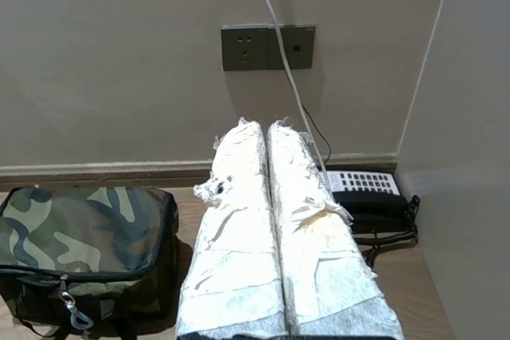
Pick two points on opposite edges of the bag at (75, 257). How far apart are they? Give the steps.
True span ~ 25.6 cm
Endpoints: (75, 188), (75, 328)
Span in the image = 328 - 188 = 140 px
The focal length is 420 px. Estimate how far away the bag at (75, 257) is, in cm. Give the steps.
Depth = focal length * true span / span in the image = 420 * 25.6 / 140 = 76.8 cm
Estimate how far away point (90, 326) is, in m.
0.760
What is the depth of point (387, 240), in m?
0.880
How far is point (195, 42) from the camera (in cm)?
80.3
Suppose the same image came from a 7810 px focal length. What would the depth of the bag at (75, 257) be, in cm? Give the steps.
Depth = focal length * true span / span in the image = 7810 * 25.6 / 140 = 1428.1 cm
